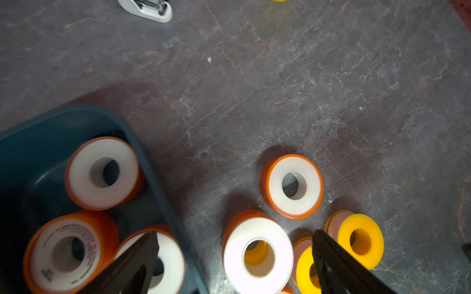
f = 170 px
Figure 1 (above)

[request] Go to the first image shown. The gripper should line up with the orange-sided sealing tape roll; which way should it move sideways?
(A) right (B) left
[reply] B
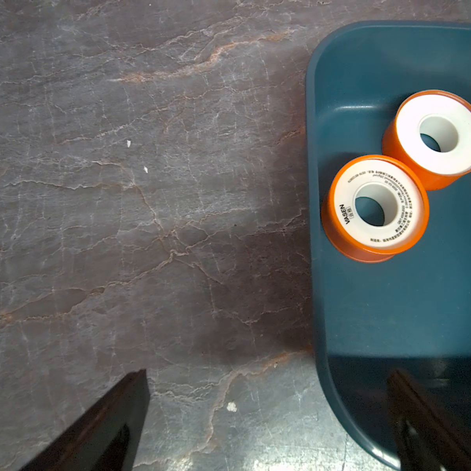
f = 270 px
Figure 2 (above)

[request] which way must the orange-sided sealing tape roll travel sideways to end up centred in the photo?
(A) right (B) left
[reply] B
